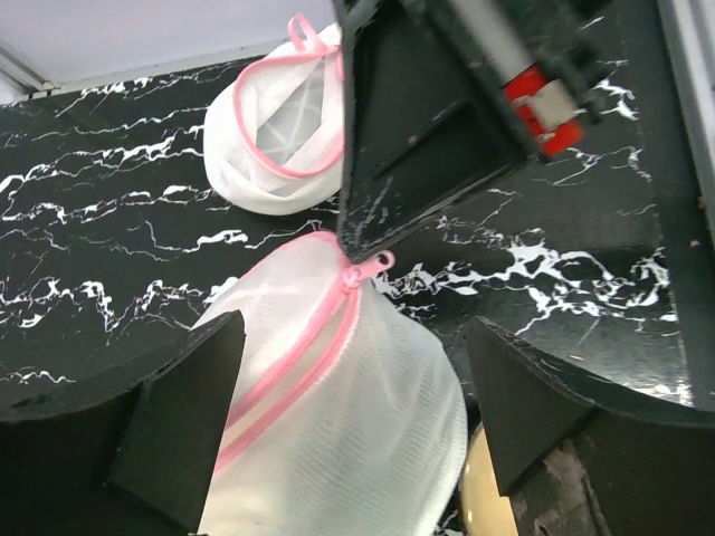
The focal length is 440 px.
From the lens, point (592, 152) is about 0.346 meters away.
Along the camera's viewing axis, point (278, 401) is 0.166 meters out.
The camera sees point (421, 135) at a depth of 0.133 meters.
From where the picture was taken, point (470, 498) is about 0.243 meters away.
